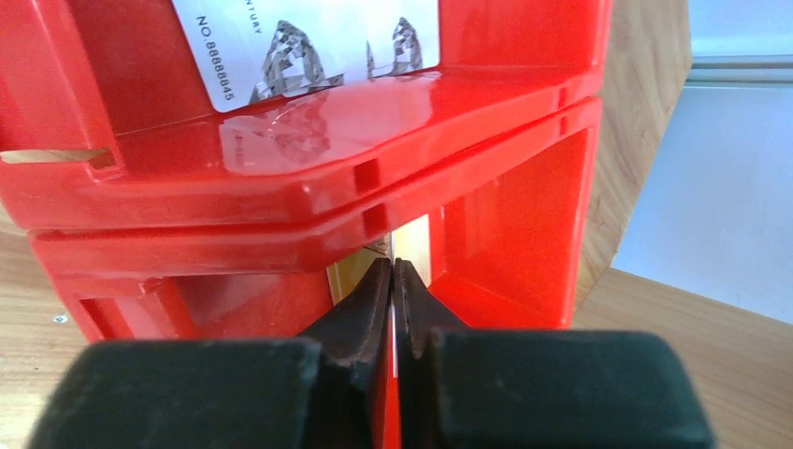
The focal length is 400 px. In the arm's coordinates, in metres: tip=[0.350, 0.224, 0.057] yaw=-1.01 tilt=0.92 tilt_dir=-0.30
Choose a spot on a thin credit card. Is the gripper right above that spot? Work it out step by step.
Thin credit card: at (295, 47)
Spot straight below the gripper: (323, 246)
Offset right in the image ≈ -0.009 m
Offset up in the image ≈ 0.079 m
Image right, in the arm's axes = (cos(yaw), sin(yaw)) = (cos(-1.01), sin(-1.01)) = (0.532, -0.847)
Image up, in the arm's axes = (-sin(yaw), cos(yaw)) = (0.847, 0.532)
Move = offset right × image right + offset up × image up = -0.009 × (0.532, -0.847) + 0.079 × (0.847, 0.532) = (0.062, 0.050) m
Target = tip + move = (0.350, 0.224) + (0.062, 0.050) = (0.412, 0.274) m
Distance to move = √(0.062² + 0.050²) = 0.080 m
Lined up (within 0.02 m)? 0.080 ≥ 0.02, so no
